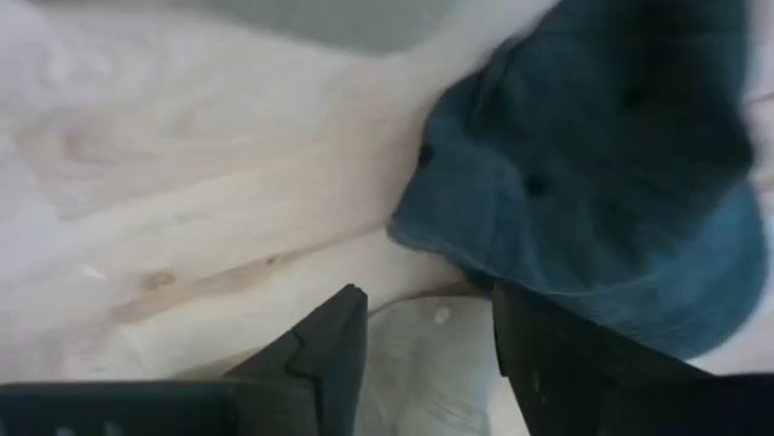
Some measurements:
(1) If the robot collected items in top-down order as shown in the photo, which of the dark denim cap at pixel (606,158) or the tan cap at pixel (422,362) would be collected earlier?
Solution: The dark denim cap
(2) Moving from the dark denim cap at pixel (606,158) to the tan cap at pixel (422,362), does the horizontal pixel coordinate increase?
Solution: No
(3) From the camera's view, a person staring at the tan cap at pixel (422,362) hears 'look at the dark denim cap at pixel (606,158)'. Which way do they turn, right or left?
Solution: Right
